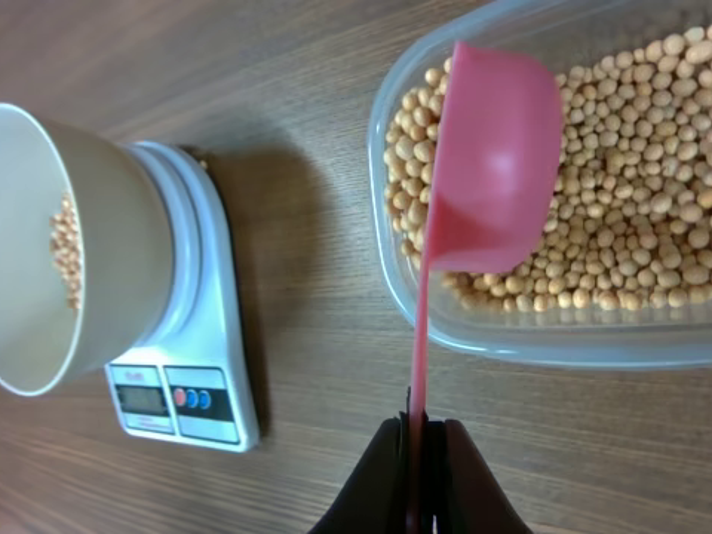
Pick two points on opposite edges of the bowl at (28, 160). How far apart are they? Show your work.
Physical span ≈ 13.6 cm
Edge pixels: (63, 125), (63, 380)
Span in the image = 380 - 125 = 255 px
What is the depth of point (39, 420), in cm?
49.6
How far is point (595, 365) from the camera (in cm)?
15.1
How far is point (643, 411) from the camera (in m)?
0.208
